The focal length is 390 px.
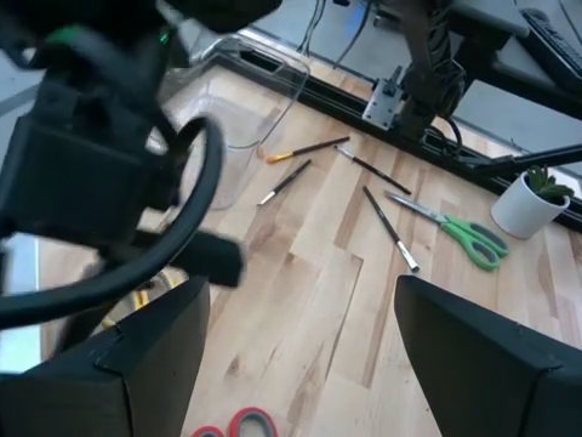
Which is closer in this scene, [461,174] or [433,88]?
[433,88]

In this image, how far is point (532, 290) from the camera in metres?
0.545

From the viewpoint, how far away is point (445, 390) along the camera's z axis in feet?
0.277

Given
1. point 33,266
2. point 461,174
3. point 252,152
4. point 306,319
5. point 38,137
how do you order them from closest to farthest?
point 38,137 → point 33,266 → point 306,319 → point 252,152 → point 461,174

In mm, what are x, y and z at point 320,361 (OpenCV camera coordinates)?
(28, 138, 381)

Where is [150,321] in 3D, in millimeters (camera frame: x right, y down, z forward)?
(-27, 20, 75)

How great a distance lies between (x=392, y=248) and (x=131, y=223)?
420 mm

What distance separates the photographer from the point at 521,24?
90.9 centimetres

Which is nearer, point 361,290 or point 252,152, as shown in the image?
point 361,290

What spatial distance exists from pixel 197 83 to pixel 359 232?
0.365 metres

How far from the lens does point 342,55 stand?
293.9 centimetres

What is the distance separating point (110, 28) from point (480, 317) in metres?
0.195

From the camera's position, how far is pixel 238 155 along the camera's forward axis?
0.551 meters

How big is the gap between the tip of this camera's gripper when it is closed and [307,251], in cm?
36.3

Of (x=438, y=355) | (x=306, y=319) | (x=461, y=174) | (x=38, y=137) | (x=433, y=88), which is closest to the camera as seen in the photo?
(x=438, y=355)

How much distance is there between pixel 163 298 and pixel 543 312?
1.873 feet

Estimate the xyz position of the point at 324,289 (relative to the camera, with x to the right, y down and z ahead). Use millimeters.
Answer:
(37, 79, 441)

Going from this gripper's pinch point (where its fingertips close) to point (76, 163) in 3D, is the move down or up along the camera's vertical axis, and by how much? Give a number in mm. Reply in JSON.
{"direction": "up", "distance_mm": 40}

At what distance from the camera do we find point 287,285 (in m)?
0.430

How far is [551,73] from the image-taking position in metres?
0.974

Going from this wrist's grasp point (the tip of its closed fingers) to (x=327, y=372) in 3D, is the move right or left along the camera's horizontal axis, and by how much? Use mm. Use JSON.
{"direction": "right", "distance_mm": 31}

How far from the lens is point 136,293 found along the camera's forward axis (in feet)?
1.183

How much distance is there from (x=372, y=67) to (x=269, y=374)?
9.778 feet

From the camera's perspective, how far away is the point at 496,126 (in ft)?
8.695

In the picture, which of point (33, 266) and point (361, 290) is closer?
point (33, 266)

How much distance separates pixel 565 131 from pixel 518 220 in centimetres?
284.7

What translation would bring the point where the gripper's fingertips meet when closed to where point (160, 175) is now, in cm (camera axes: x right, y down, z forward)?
(-5.4, -3.7, 3.9)
